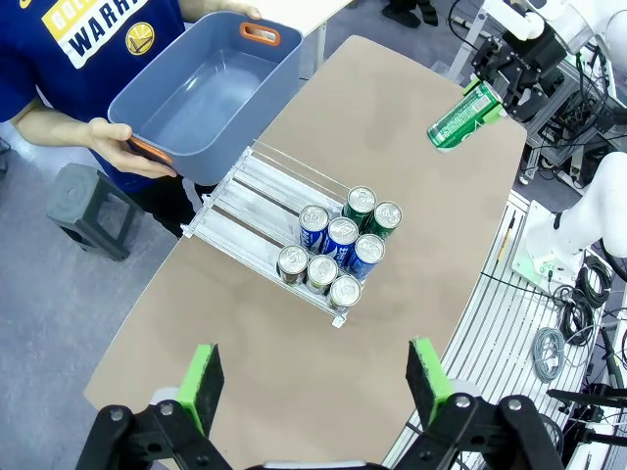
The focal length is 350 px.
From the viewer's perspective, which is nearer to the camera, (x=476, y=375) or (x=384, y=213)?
(x=384, y=213)

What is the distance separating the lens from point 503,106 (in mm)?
414

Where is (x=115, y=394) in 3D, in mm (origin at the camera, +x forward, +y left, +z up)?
(584, 411, -289)

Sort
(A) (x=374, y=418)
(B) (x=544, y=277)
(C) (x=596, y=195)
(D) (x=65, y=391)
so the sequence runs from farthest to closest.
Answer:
1. (D) (x=65, y=391)
2. (B) (x=544, y=277)
3. (A) (x=374, y=418)
4. (C) (x=596, y=195)

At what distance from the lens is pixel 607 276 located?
699mm

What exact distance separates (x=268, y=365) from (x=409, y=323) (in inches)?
11.13

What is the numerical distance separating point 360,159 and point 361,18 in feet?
6.47

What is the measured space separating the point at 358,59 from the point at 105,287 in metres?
1.55

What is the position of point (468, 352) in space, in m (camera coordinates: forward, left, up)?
(0.671, -0.310, -0.215)

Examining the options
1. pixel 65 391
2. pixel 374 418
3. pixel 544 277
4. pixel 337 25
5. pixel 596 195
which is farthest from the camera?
pixel 337 25

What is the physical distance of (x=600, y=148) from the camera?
1.56 meters

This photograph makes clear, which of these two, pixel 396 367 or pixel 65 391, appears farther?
pixel 65 391

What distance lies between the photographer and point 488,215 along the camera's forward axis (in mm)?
753

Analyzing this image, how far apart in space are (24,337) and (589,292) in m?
2.44

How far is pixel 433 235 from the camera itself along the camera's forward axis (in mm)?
731

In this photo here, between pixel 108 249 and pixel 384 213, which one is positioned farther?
pixel 108 249

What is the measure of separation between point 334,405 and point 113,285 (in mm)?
1433

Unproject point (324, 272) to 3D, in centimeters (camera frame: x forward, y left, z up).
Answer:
(54.8, -0.7, -3.5)

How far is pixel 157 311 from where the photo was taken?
63.7cm

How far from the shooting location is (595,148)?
159.8 centimetres

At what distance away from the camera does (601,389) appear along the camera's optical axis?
0.62 metres

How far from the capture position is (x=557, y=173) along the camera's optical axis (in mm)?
1847

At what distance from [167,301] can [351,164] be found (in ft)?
1.59
